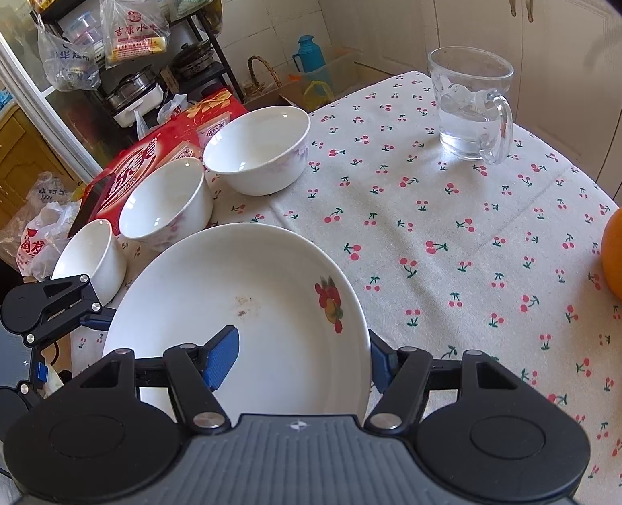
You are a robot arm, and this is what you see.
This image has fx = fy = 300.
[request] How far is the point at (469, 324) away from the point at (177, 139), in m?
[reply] 0.559 metres.
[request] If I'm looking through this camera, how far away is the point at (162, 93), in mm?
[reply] 1044 millimetres.
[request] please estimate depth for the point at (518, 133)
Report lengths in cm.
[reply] 26.2 centimetres.
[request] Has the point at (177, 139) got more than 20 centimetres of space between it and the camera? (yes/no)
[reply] Yes.
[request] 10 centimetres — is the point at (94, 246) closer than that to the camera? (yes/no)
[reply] No.
